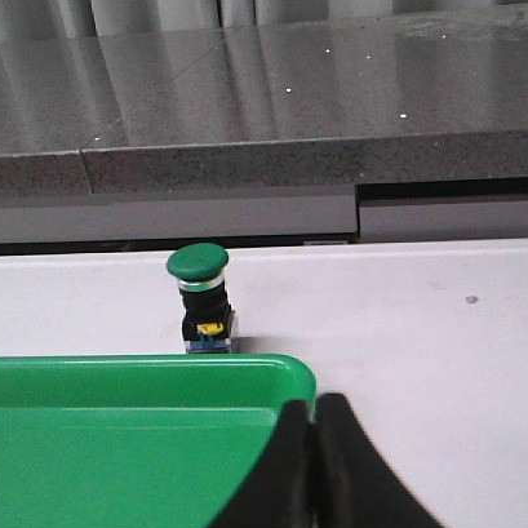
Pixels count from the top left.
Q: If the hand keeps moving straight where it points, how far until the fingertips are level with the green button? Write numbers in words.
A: twenty-seven centimetres
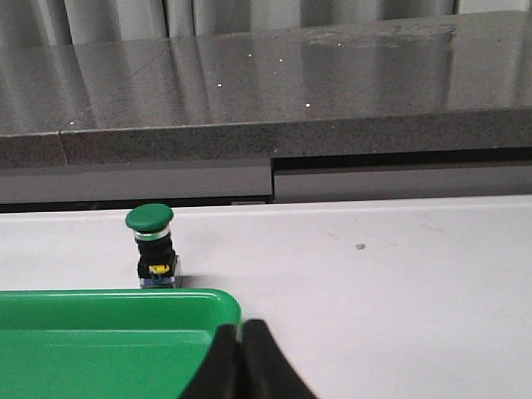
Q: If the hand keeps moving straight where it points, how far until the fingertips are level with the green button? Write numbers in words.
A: twenty-seven centimetres
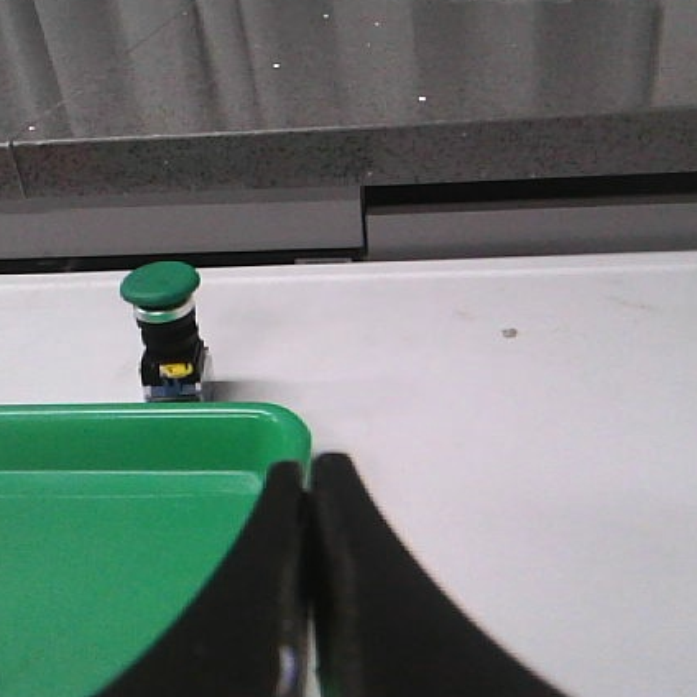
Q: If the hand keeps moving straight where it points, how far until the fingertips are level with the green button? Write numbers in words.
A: twenty-seven centimetres
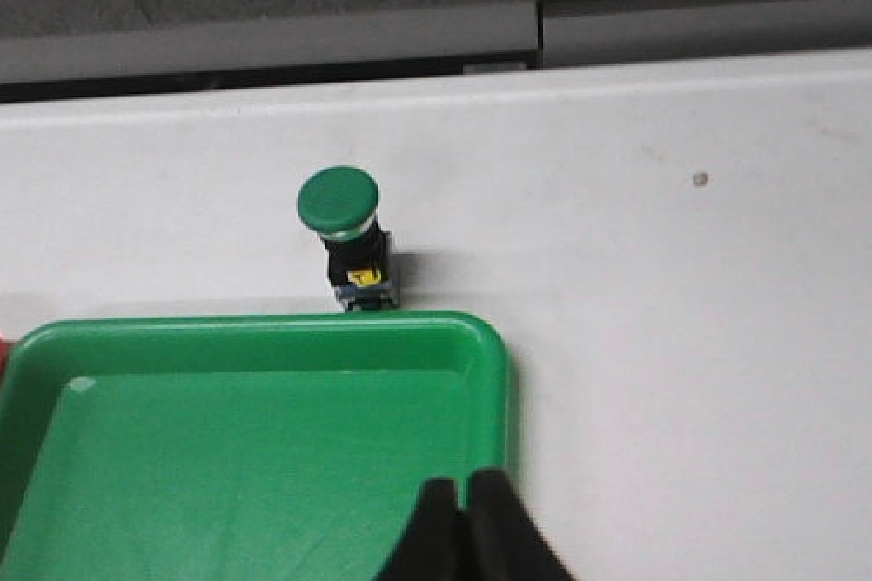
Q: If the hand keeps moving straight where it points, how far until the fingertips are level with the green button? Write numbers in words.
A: twenty-eight centimetres
